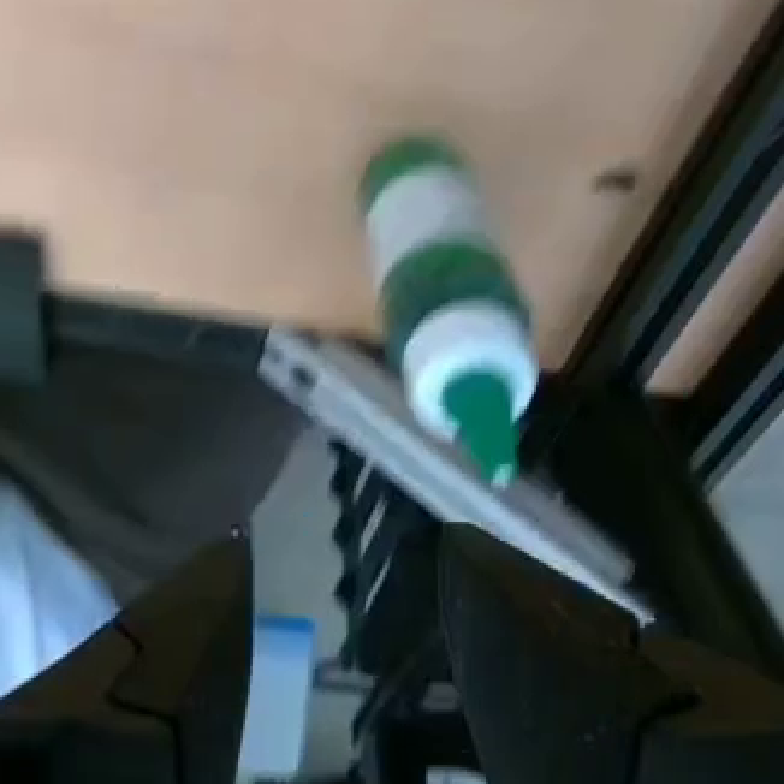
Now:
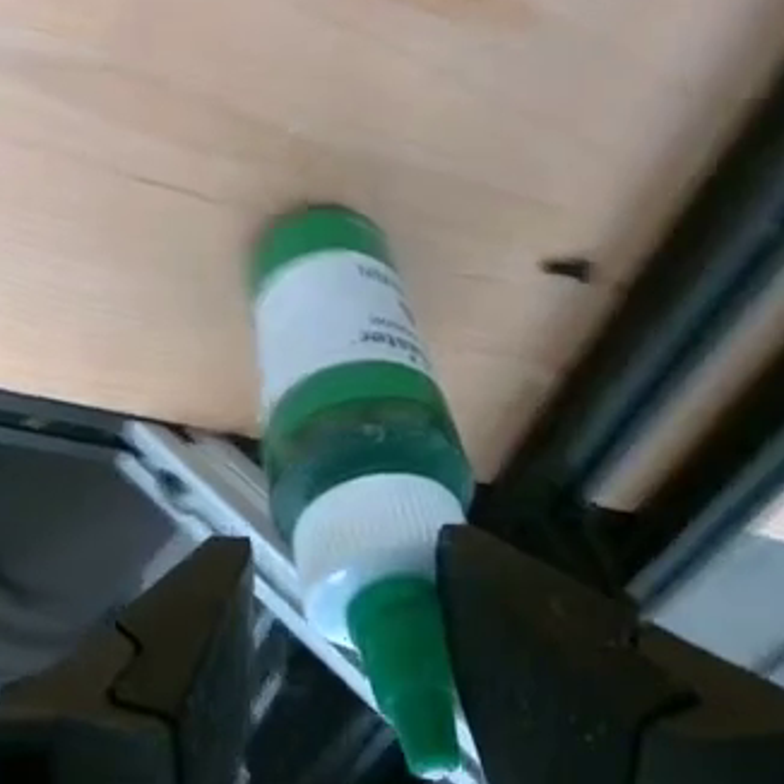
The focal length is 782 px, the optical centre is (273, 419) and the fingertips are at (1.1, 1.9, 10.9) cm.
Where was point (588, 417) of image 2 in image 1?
[638, 306]
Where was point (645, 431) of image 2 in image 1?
[685, 314]
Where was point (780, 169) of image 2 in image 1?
out of view
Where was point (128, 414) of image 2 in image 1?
[270, 321]
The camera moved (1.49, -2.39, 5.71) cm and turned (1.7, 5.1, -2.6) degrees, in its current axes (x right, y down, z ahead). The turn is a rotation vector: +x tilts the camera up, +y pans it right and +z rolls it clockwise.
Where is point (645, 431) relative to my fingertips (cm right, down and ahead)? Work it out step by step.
In image 1: (685, 314)
Lens distortion: small
Without the rotation = (685, 314) rotated by (-1.7, -5.1, 2.6) degrees = (602, 358)
Parallax in y = 358 - 431 = -73 px
Pixels from centre = 358 - 419 = -61 px
Depth = (focal length * move down - pixels from centre * move ahead) / parallax = (782 * (-2.39) - (-61) * 5.71) / (-73) = (-1868.98 - (-348.31)) / (-73) = -1520.67 / (-73) = 20.8 cm
Right of the camera = (x - centre x) * depth / focal length = (645 - 273) * 20.8 / 782 = 9.9 cm
Down from the camera = (y - centre y) * depth / focal length = (431 - 419) * 20.8 / 782 = 0.3 cm
Offset = (right, down, depth) - fingertips = (9.9, 0.3, 20.8) - (1.1, 1.9, 10.9) = (8.8, -1.6, 9.9) cm
Between the fingers? no
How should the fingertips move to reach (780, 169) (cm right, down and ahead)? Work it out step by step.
In image 1: out of view, so can't triangulate
Depth by eye: about 15.4 cm
Right of the camera = (x - centre x) * depth / focal length = (780 - 273) * 15.4 / 782 = 10.0 cm
Down from the camera = (y - centre y) * depth / focal length = (169 - 419) * 15.4 / 782 = -4.9 cm
Offset = (right, down, depth) - fingertips = (10.0, -4.9, 15.4) - (1.1, 1.9, 10.9) = (8.9, -6.8, 4.5) cm
Between the fingers? no
